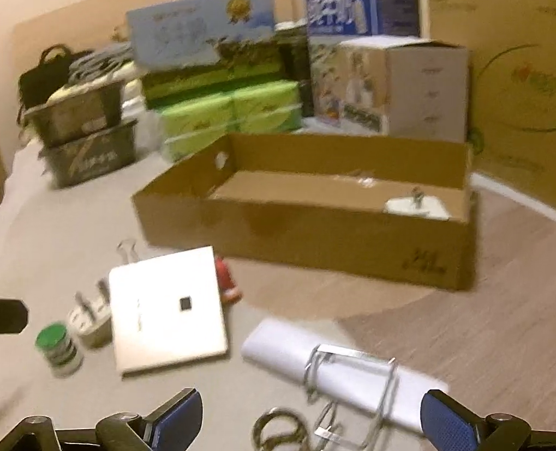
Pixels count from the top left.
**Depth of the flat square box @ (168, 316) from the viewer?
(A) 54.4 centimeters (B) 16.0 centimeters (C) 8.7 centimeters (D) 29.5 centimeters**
D

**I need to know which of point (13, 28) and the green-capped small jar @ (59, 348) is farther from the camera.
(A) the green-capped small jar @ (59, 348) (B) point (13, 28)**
B

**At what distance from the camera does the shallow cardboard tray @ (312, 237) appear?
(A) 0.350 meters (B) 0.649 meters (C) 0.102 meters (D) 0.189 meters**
A

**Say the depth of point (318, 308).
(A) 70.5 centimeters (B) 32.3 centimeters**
B

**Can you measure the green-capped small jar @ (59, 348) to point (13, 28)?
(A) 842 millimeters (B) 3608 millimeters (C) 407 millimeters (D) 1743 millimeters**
D

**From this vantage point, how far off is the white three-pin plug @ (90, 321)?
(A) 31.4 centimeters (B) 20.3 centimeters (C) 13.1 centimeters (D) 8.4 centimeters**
A

